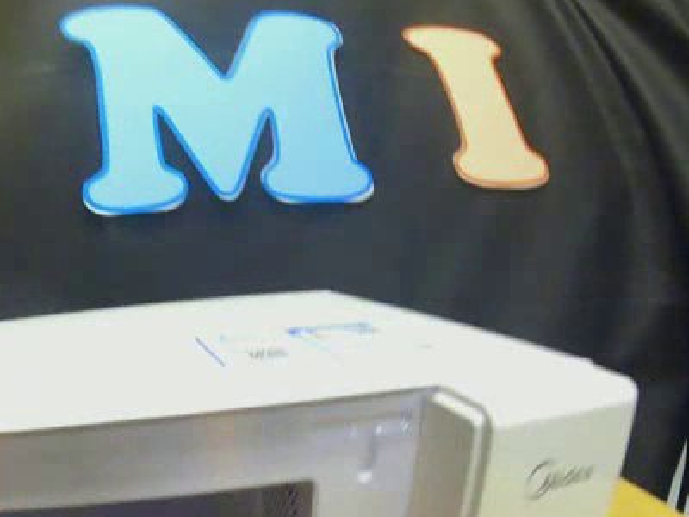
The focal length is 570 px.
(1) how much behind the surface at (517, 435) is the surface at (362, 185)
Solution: around 50.9 cm
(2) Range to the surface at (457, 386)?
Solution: around 16.7 cm
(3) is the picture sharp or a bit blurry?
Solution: it's a bit blurry and soft, so the small print is hard to read.
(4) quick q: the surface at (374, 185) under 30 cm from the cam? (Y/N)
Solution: N
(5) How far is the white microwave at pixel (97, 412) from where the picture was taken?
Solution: around 12.6 cm
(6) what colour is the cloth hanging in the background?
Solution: the cloth in the background is black.
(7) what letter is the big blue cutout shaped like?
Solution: it's shaped like a capital m.
